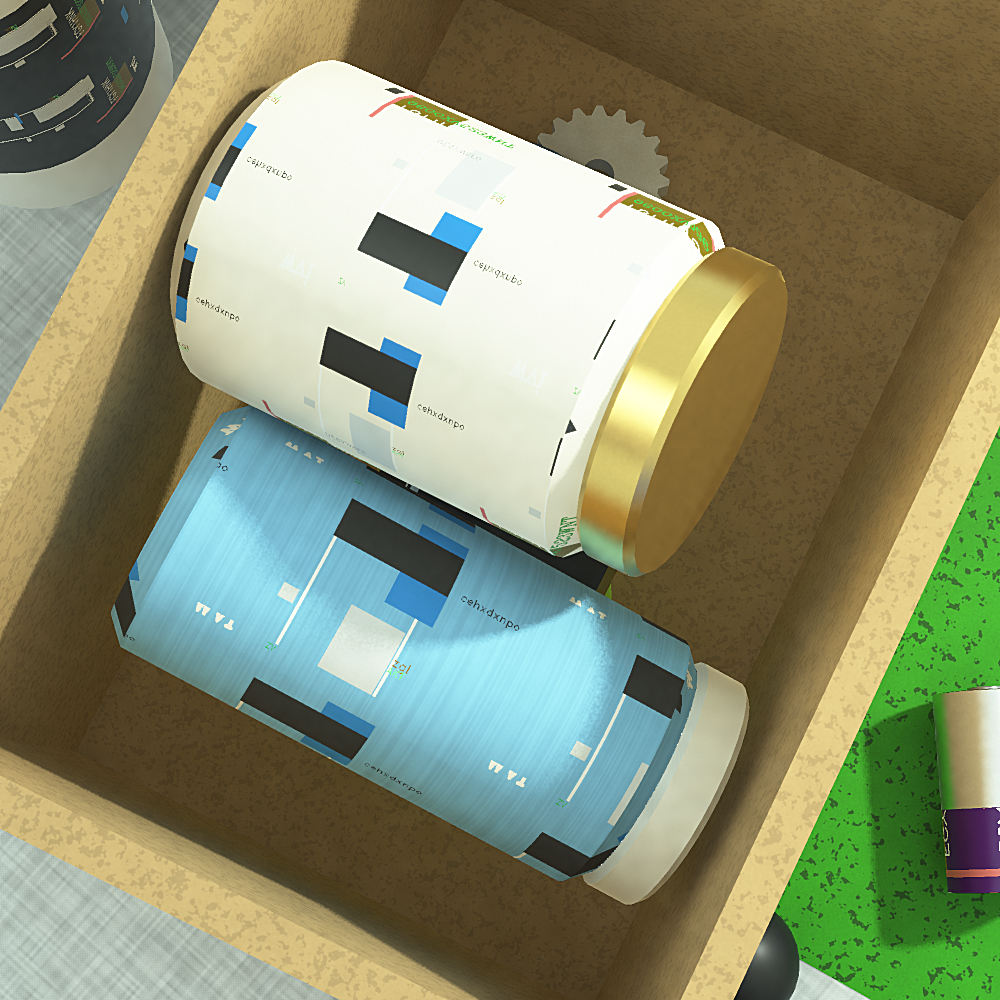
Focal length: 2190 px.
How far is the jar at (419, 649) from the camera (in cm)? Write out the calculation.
Physical size ≈ 14.9 cm
Opposite edges: (162, 512), (714, 807)
Size in the image = √((714 - 162)² + (807 - 512)²) = 626 px
Depth = focal length × physical size / size in the image = 2190 × 14.9 / 626 = 52.1 cm
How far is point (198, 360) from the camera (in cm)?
52.1
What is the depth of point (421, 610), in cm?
51.7
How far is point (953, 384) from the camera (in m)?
0.517
